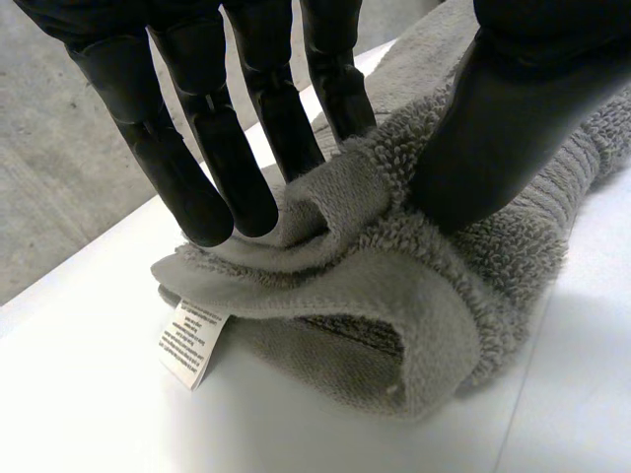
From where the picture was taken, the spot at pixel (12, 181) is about 17.9 in away.
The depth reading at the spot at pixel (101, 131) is 20.5 in.
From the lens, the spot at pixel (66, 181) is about 19.4 in away.
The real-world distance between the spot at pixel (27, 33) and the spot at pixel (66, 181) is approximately 7.1 in.
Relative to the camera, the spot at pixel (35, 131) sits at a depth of 18.5 in.
